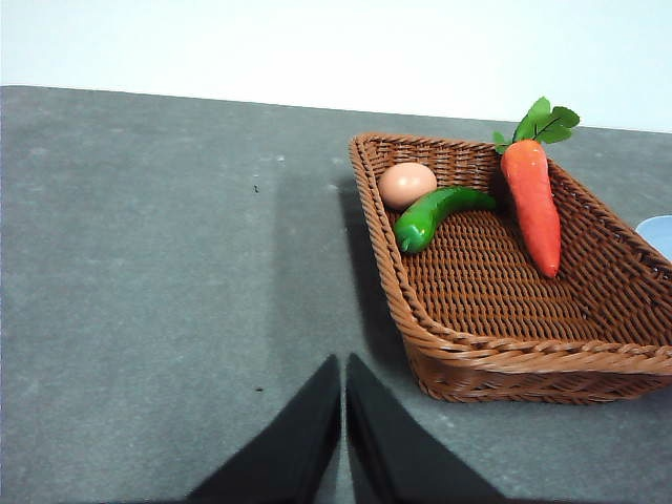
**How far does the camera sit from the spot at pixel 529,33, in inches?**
That's 28.1 in.

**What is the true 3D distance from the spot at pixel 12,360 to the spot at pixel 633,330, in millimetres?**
roughly 380 mm

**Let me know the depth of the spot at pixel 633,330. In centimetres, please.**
It's about 31.4 cm away.

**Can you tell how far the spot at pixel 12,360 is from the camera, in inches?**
Depth: 10.6 in.

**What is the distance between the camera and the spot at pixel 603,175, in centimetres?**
The camera is 62.6 cm from the spot at pixel 603,175.

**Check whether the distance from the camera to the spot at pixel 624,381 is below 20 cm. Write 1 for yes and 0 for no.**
0

